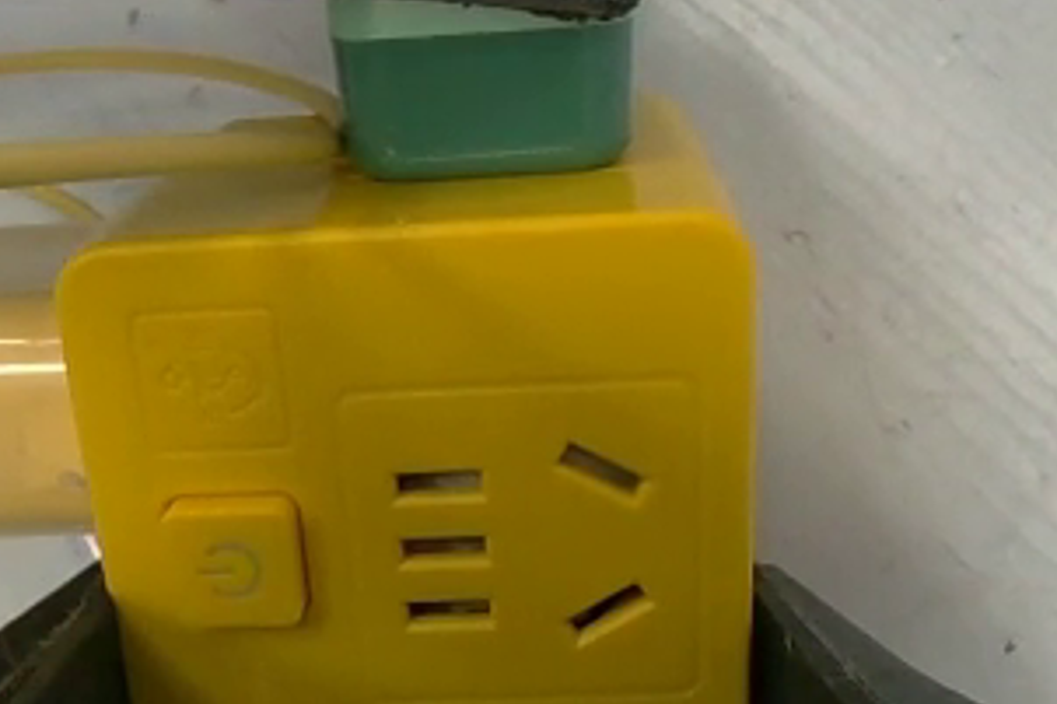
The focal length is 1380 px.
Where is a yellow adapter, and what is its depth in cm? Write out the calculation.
Pixel: (414, 429)
Opposite edges: (103, 546), (749, 443)
Size in pixels = √((749 - 103)² + (546 - 443)²) = 654 px
Actual size ≈ 5.7 cm
Depth = focal length × actual size / size in pixels = 1380 × 5.7 / 654 = 12.0 cm
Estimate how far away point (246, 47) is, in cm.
22.1
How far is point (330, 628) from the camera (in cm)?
12.4
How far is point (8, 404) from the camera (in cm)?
13.2
